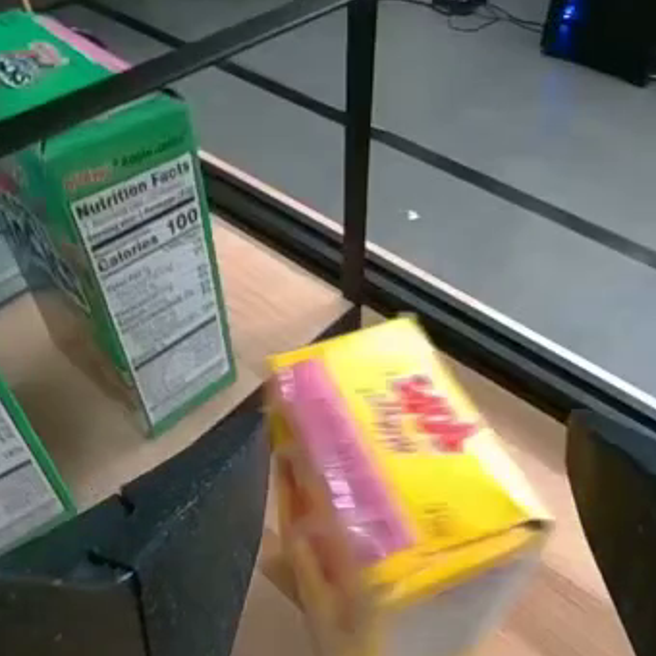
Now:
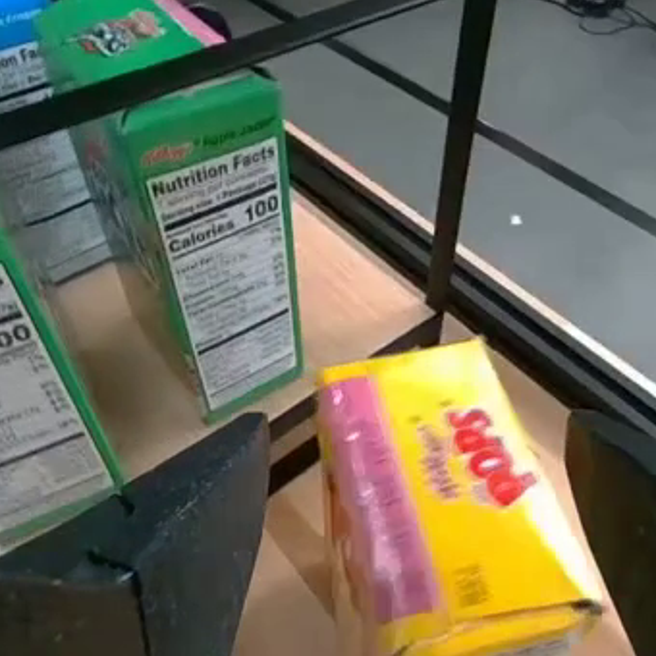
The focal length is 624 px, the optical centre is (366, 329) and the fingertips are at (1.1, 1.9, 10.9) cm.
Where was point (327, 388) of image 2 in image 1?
[275, 376]
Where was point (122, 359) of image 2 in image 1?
[50, 387]
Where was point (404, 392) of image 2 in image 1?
[350, 368]
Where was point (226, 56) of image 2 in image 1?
[138, 81]
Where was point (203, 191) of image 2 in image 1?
[126, 210]
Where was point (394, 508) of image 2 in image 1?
[356, 469]
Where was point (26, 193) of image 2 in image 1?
out of view
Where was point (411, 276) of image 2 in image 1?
[324, 274]
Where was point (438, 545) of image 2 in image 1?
[401, 494]
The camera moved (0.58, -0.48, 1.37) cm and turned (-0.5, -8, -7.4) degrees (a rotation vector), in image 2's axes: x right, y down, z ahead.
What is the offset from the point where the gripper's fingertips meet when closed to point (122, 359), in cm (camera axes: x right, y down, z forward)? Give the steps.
In image 1: (50, 387)
Lens distortion: small
With the camera's turn undone = (50, 387) rotated by (0.5, 8, 7.4) degrees = (149, 345)
Disparity in x = 149 − 122 = 27 px
Pixels from centre = 149 − 366 = -217 px
Depth = (focal length × move right − pixels from centre × move ahead) / disparity = (624 × 0.58 − (-217) × 1.37) / 27 = (361.92 − (-297.29)) / 27 = 659.21 / 27 = 24.4 cm
Right of the camera = (x − centre x) × depth / focal length = (122 − 366) × 24.4 / 624 = -9.5 cm
Down from the camera = (y − centre y) × depth / focal length = (359 − 329) × 24.4 / 624 = 1.2 cm
Offset = (right, down, depth) − fingertips = (-9.5, 1.2, 24.4) − (1.1, 1.9, 10.9) = (-10.6, -0.7, 13.5) cm
Between the fingers? no
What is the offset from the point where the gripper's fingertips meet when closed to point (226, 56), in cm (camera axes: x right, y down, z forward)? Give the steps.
In image 1: (138, 81)
Lens distortion: small
With the camera's turn undone = (138, 81) rotated by (0.5, 8, 7.4) degrees = (264, 63)
Disparity in x = 264 − 226 = 38 px
Pixels from centre = 264 − 366 = -102 px
Depth = (focal length × move right − pixels from centre × move ahead) / disparity = (624 × 0.58 − (-102) × 1.37) / 38 = (361.92 − (-139.74)) / 38 = 501.66 / 38 = 13.2 cm
Right of the camera = (x − centre x) × depth / focal length = (226 − 366) × 13.2 / 624 = -3.0 cm
Down from the camera = (y − centre y) × depth / focal length = (56 − 329) × 13.2 / 624 = -5.8 cm
Offset = (right, down, depth) − fingertips = (-3.0, -5.8, 13.2) − (1.1, 1.9, 10.9) = (-4.1, -7.7, 2.3) cm
Between the fingers? no
